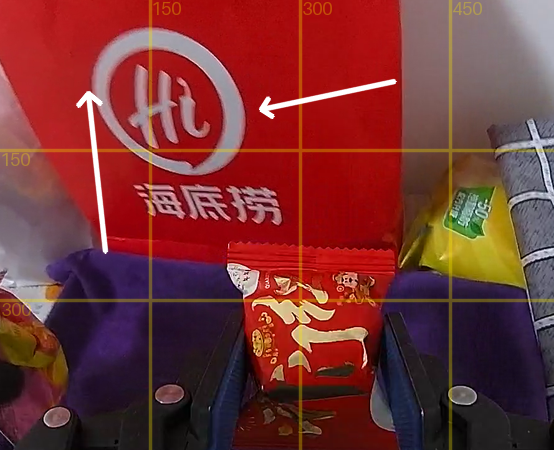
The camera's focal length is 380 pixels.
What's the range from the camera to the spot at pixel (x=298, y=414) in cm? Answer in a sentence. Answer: In camera coordinates, the spot at pixel (x=298, y=414) has a depth of 9.9 cm.
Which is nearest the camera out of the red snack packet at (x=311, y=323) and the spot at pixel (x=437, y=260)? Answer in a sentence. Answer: Of the red snack packet at (x=311, y=323) and the spot at pixel (x=437, y=260), nearest the camera position is the red snack packet at (x=311, y=323).
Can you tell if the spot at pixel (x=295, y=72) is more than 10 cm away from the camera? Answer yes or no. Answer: Yes.
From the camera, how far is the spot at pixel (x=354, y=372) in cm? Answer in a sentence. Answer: From the viewpoint of this photo, the spot at pixel (x=354, y=372) is 9.3 cm away.
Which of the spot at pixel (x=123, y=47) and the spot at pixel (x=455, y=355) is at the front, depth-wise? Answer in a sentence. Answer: Between the spot at pixel (x=455, y=355) and the spot at pixel (x=123, y=47), the nearer to the camera turns out to be the spot at pixel (x=123, y=47).
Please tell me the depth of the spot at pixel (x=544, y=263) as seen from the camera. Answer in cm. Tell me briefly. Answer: The spot at pixel (x=544, y=263) sits 18.0 cm from the camera.
